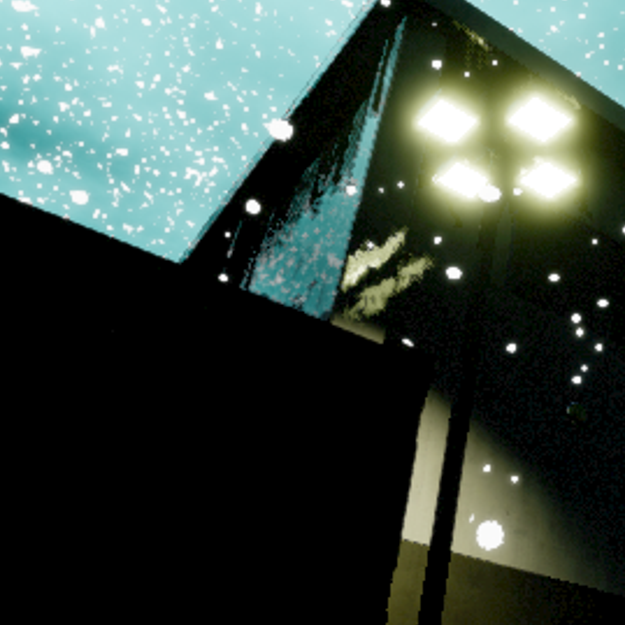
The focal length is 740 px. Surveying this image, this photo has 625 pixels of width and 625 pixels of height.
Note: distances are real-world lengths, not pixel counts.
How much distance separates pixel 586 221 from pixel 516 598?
8.38 metres

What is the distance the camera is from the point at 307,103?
1831 cm

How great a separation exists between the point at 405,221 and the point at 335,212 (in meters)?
3.20

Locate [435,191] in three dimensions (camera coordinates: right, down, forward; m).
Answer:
(2.45, -2.43, 14.47)

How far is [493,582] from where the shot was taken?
12.2 m

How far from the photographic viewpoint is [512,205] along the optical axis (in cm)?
1515

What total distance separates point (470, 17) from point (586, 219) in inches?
200

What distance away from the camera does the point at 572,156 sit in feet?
54.2

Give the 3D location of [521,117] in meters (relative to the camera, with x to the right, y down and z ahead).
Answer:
(2.76, -2.63, 9.48)

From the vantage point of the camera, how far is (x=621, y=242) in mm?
16314

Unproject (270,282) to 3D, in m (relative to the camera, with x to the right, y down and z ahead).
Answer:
(-0.91, -0.82, 19.33)

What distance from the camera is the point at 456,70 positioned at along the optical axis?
51.8ft

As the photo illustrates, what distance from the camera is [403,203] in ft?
44.0

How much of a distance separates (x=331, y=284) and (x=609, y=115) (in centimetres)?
833

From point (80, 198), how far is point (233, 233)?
57.1 ft

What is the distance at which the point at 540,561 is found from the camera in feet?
41.7

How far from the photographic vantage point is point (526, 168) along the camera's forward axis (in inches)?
409
